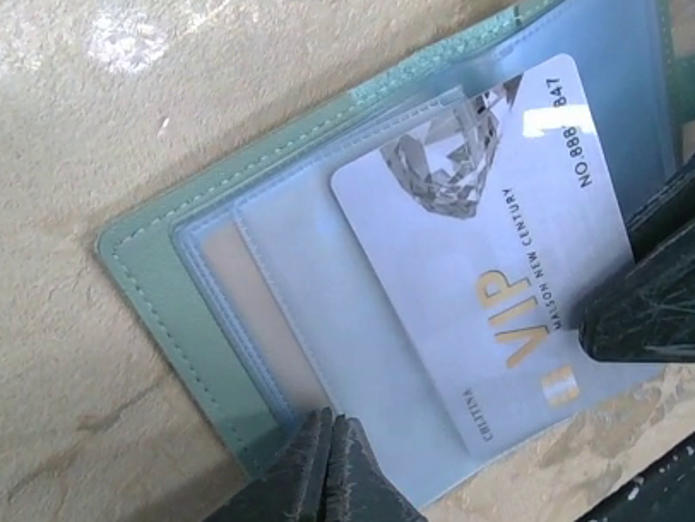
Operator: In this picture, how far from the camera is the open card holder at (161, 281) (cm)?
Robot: 13.2 cm
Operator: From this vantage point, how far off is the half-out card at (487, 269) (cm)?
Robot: 14.6 cm
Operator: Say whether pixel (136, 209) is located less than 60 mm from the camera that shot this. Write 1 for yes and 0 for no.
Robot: 0
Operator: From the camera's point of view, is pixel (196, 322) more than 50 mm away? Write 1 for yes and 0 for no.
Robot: 1
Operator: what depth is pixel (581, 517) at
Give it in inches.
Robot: 8.6 in
